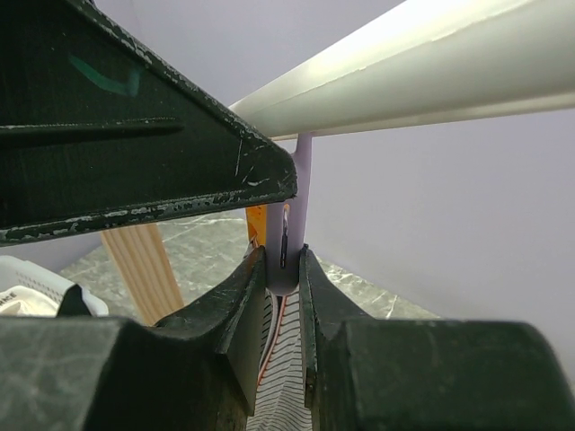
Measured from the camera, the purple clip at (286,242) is 13.4 centimeters away.
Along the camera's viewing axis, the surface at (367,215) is 55.1 centimeters out.
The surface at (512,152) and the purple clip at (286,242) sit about 34.8 centimeters from each other.
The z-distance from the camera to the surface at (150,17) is 61.6 centimeters.
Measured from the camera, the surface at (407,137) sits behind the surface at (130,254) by 11.8 centimeters.
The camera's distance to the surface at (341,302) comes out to 8.9 centimeters.
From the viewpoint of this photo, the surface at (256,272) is 11.4 centimeters away.
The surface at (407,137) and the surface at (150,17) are 49.9 centimeters apart.
